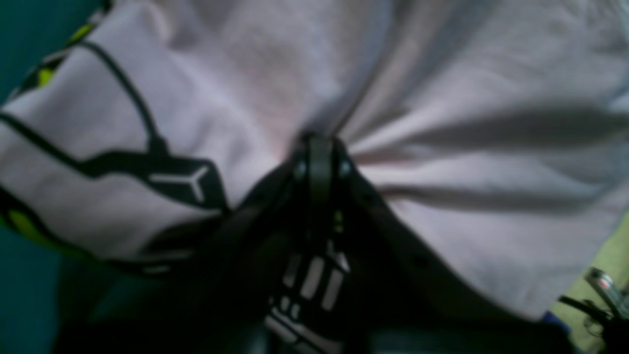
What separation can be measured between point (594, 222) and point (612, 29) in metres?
0.089

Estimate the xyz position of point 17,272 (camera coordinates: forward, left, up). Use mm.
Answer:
(108, 125, -38)

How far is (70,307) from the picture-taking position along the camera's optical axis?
112mm

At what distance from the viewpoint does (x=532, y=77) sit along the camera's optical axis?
11.5 cm

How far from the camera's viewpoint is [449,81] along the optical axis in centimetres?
11.4

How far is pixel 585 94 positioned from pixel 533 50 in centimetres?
3.1

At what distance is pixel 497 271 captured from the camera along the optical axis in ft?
0.414

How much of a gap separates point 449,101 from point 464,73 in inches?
0.51

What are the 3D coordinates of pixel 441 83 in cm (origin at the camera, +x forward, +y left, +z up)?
(11.5, -5.2, 4.2)

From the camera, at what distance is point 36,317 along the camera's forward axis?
0.368 ft

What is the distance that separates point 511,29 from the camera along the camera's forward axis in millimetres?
112

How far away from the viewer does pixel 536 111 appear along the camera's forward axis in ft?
0.385

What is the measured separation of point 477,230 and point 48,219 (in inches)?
6.96

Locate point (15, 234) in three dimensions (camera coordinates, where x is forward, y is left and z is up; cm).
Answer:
(10.4, 12.2, -2.2)

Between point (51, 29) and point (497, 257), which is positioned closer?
point (51, 29)

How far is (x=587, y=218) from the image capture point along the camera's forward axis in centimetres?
12.7

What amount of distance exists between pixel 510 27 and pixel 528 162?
2.34 inches

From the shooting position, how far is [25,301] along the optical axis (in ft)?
0.362

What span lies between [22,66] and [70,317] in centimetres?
10.3
